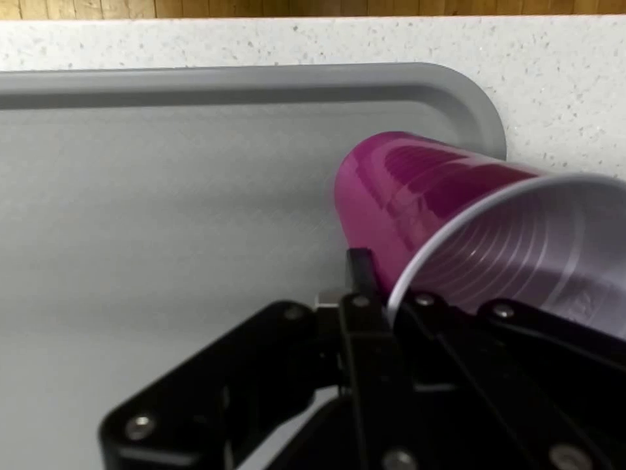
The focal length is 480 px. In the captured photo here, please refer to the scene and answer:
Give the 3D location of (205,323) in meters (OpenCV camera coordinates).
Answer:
(-0.071, 0.059, 0.312)

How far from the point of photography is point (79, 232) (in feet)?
0.932

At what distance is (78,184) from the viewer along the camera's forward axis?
0.903ft

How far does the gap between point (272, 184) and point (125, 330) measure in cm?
13.8

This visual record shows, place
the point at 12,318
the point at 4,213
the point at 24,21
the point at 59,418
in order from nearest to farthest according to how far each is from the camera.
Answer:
the point at 24,21 → the point at 4,213 → the point at 12,318 → the point at 59,418

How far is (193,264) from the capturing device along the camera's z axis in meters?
0.298

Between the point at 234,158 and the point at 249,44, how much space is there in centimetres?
6.5

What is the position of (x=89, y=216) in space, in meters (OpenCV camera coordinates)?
(-0.136, -0.011, 0.282)

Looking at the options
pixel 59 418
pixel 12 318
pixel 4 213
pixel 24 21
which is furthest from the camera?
pixel 59 418

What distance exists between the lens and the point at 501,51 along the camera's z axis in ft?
0.919

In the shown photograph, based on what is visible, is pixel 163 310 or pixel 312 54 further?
pixel 163 310

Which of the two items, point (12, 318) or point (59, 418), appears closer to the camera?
point (12, 318)

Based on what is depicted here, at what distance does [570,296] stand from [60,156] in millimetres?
267

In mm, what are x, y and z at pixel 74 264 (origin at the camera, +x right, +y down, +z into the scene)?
(-150, 19, 290)

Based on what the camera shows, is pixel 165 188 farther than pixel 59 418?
No

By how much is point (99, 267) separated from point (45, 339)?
65mm

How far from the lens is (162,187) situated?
0.921ft

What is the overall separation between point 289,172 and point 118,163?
10.2cm

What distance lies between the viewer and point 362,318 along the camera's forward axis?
11.6 centimetres

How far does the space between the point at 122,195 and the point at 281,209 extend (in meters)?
0.097

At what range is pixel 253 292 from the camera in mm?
309

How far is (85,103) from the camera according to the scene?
0.261 meters

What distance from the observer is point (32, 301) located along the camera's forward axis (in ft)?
0.967
